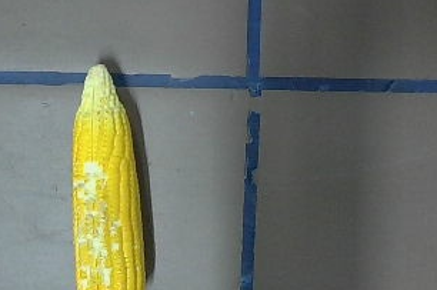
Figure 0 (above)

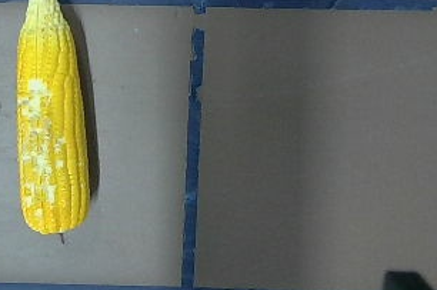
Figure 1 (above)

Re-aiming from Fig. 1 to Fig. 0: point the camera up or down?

up

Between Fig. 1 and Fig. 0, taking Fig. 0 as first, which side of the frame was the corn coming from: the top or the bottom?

the bottom

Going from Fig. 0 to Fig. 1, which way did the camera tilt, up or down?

down

